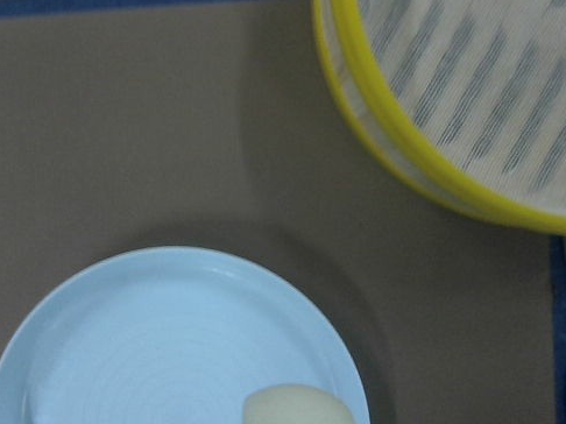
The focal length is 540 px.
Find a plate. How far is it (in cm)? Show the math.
Position in the image: (133, 368)
Opposite edges: (0, 358), (352, 358)
Span in pixels = 352 - 0 = 352 px
Actual span ≈ 16.9 cm
Distance = focal length * actual span / span in pixels = 540 * 16.9 / 352 = 25.9 cm
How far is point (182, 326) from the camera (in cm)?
26.7
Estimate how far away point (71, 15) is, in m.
0.270
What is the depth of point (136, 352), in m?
0.269
